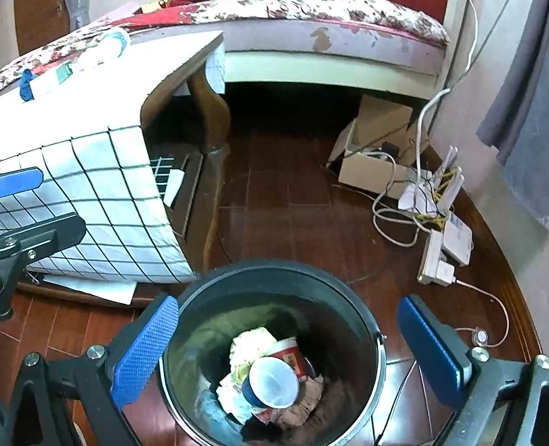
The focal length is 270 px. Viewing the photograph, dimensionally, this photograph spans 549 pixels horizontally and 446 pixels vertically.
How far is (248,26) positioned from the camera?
576 mm

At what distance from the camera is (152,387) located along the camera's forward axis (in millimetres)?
399

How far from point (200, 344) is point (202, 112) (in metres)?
0.563

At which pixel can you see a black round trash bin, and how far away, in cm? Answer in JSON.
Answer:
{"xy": [197, 336], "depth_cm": 32.8}

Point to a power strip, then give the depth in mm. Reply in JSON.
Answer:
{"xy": [440, 254], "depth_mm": 550}

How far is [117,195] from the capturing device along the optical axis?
9.21 inches

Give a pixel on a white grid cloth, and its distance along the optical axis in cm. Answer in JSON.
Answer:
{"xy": [81, 163], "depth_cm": 19.9}

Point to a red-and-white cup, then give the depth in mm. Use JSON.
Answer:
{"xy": [290, 354], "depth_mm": 408}

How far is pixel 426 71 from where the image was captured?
665mm

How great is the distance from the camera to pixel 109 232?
0.276m

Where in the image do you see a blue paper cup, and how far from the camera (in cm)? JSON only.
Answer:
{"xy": [273, 382], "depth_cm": 35.6}

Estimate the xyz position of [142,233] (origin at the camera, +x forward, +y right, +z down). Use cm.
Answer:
(27.7, -15.1, 1.2)

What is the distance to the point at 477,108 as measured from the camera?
1.888 feet

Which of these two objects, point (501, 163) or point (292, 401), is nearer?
point (292, 401)

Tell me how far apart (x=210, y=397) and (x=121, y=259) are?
25.6cm

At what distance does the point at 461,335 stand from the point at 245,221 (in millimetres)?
611

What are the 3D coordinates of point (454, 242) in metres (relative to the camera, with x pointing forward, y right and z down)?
(0.592, 0.481, 0.056)

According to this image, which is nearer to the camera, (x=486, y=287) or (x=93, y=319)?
(x=93, y=319)

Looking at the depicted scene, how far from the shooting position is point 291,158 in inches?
34.76

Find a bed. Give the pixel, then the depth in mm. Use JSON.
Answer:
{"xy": [306, 29], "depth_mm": 589}

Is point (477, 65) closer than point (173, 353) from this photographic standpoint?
No

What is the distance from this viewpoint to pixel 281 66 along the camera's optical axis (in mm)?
682

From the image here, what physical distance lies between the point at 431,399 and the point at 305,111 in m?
1.103
